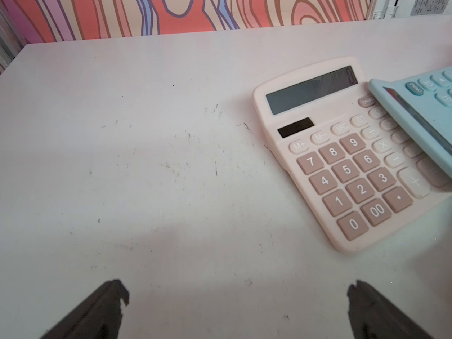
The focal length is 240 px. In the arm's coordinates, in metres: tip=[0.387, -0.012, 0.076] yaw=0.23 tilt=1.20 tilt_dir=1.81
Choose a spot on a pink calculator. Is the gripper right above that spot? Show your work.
Pink calculator: at (367, 179)
Where the gripper would land: (235, 328)
Offset right in the picture ≈ 0.103 m
Offset up in the picture ≈ 0.087 m
Picture right, in the arm's axes = (cos(yaw), sin(yaw)) = (cos(0.23), sin(0.23)) = (0.974, 0.228)
Picture up, in the arm's axes = (-sin(yaw), cos(yaw)) = (-0.228, 0.974)
Move = offset right × picture right + offset up × picture up = 0.103 × (0.974, 0.228) + 0.087 × (-0.228, 0.974) = (0.080, 0.108) m
New position = tip + move = (0.387, -0.012) + (0.080, 0.108) = (0.467, 0.096) m
Distance to move = √(0.080² + 0.108²) = 0.134 m
Lined up (within 0.02 m)? 0.134 ≥ 0.02, so no
